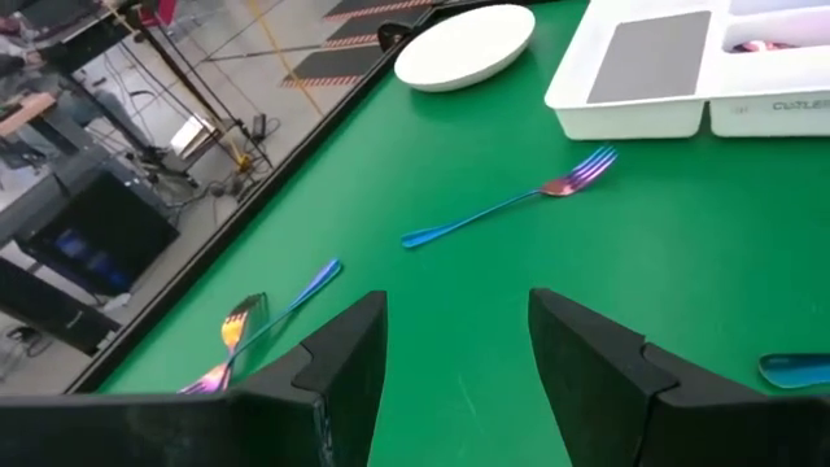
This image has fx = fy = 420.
the depth move for the slim iridescent utensil near (791, 370) to reach the teal handle near (424, 235), relative to the camera, is farther
Sliding the slim iridescent utensil near (791, 370) over to the fork near (568, 183) would move it in the image in this vertical direction: up.
the fork near (568, 183) is the destination; in depth from the camera, the slim iridescent utensil near (791, 370) goes farther
Toward the teal handle near (424, 235), the slim iridescent utensil near (791, 370) must move in the image in this vertical direction: up.
If the teal handle near (424, 235) were picked up and set down at the fork near (568, 183), it would have traveled across the image to the right.
